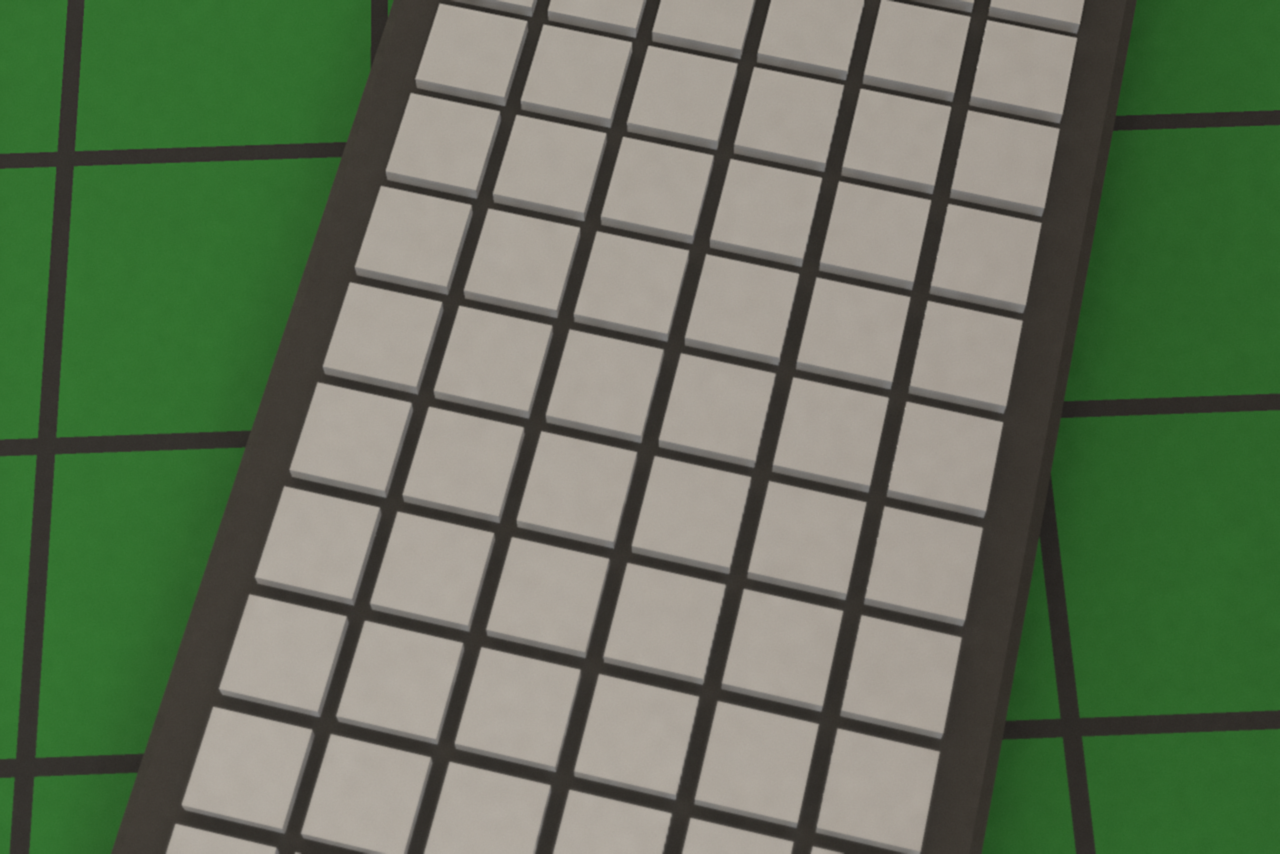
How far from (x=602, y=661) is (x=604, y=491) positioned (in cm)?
2.8

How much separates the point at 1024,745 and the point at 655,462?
75mm

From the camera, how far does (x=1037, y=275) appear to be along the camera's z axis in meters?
0.40

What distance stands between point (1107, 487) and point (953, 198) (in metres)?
0.06

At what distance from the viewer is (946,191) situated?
1.339ft

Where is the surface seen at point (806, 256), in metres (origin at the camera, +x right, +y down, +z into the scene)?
(0.028, -0.029, 0.403)

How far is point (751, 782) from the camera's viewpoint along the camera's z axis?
0.36m

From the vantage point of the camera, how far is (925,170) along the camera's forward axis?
0.41 meters

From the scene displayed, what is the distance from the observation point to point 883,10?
0.42m

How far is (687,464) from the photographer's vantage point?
38.4cm

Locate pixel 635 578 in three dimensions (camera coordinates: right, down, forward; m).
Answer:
(-0.001, 0.024, 0.376)

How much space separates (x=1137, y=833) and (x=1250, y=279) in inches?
4.05

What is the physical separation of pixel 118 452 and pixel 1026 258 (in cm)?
15.7

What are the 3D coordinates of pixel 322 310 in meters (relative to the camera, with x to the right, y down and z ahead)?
(-0.053, -0.020, 0.399)

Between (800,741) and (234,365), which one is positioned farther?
(234,365)

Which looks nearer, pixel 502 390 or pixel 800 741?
pixel 800 741

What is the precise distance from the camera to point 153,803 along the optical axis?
365 millimetres

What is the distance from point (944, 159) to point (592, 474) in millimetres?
85

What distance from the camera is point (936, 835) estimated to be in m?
0.36

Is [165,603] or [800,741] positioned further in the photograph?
[165,603]

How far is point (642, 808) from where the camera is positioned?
1.186ft
